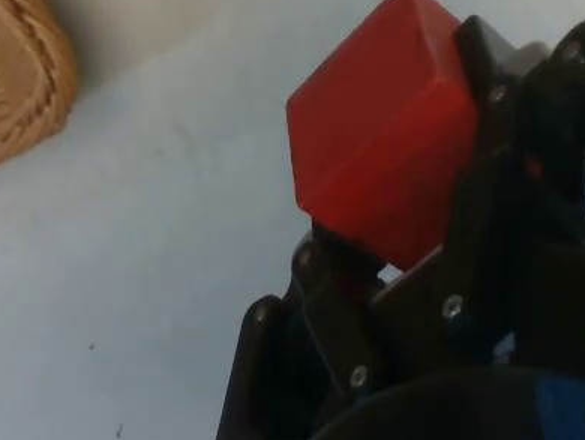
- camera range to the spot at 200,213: 46.9 centimetres.
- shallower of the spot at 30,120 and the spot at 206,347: The spot at 30,120.
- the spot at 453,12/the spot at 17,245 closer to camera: The spot at 453,12.
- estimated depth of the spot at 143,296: 50.6 centimetres.
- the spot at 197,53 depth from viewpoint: 41.0 centimetres.
